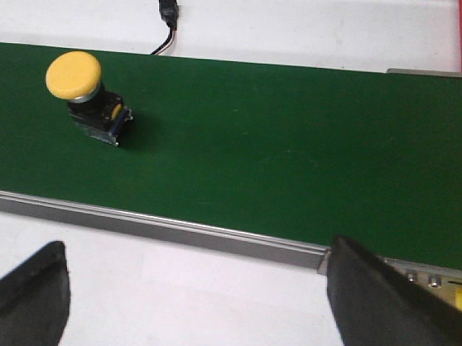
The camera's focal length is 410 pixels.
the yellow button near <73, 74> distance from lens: 260 millimetres.
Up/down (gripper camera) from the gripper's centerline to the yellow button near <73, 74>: Up.
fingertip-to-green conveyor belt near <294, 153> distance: 205 millimetres.
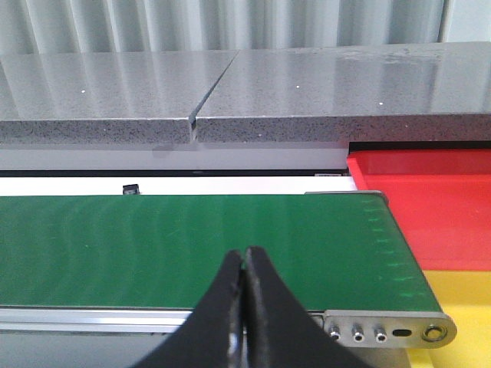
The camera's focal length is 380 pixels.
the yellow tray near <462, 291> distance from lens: 325 millimetres.
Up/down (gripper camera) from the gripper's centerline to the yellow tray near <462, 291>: Down.
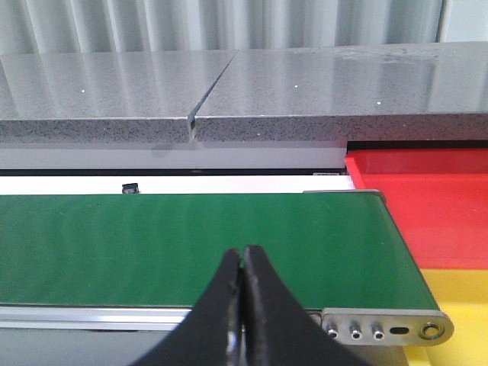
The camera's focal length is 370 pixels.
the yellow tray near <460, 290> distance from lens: 325 millimetres.
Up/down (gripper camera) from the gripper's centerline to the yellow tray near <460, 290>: Down.
